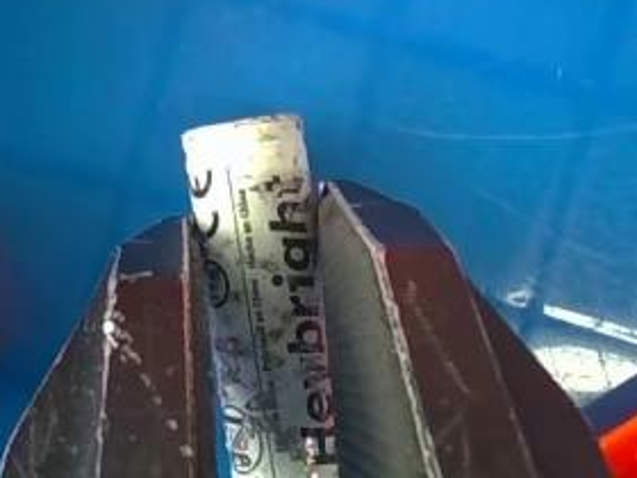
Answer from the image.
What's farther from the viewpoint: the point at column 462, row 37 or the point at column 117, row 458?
The point at column 462, row 37
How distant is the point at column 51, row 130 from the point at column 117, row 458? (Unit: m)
~0.057 m
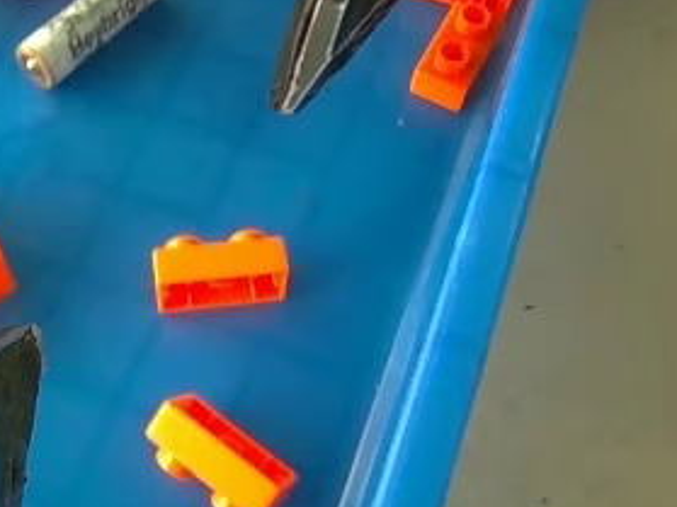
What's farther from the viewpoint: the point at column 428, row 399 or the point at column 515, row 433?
The point at column 515, row 433
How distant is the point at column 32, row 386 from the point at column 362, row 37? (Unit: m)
~0.135 m
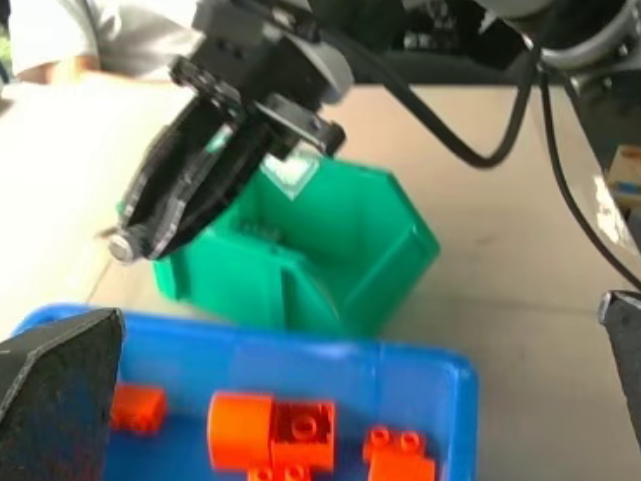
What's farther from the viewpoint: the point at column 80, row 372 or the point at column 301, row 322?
The point at column 301, row 322
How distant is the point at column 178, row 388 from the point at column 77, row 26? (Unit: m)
~0.729 m
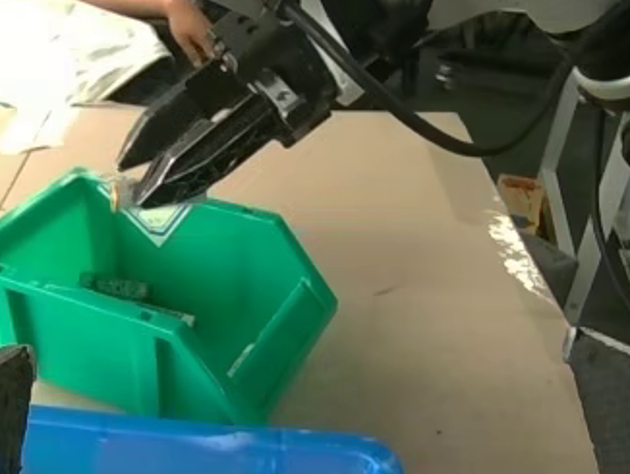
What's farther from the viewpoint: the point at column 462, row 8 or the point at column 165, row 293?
The point at column 165, row 293
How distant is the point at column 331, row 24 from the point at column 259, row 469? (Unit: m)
~0.183 m
